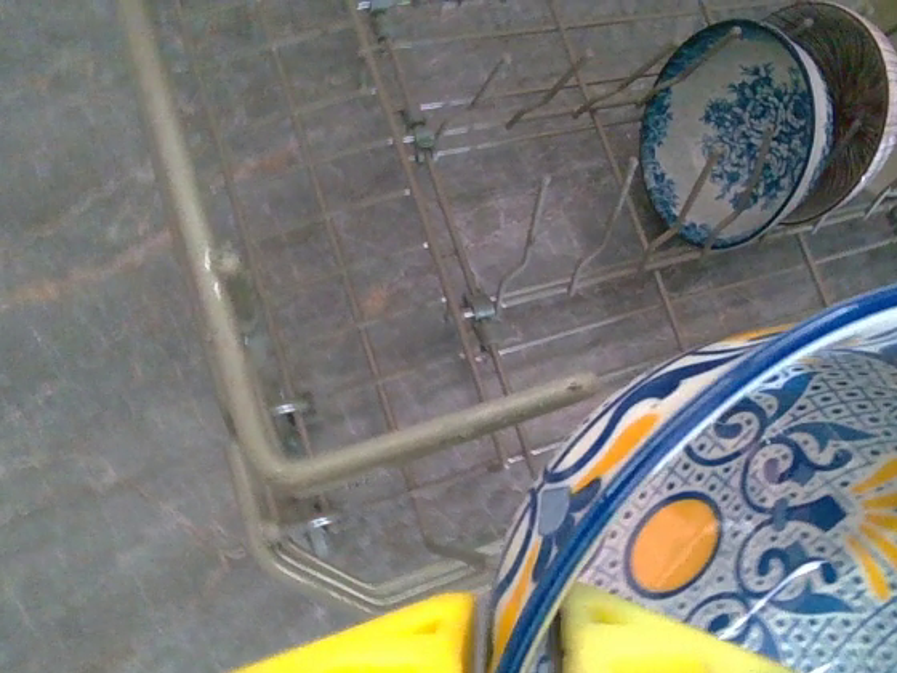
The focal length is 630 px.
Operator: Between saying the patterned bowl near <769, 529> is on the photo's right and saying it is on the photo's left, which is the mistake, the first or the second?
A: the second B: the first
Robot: A
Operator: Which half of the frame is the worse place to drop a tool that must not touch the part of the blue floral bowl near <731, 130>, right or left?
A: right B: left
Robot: A
